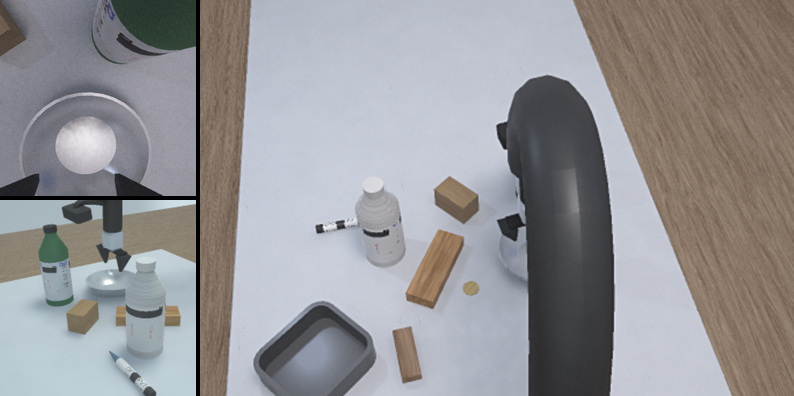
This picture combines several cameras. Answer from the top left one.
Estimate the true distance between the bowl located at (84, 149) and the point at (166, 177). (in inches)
It comes to 4.6 in.

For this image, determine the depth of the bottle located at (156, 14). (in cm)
The depth is 6.2 cm.

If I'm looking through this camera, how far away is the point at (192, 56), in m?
0.204 m or so.

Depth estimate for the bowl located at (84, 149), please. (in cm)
Depth: 20.1 cm.

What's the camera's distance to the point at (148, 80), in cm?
It's roughly 20.2 cm from the lens.

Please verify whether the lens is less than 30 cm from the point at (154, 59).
Yes.

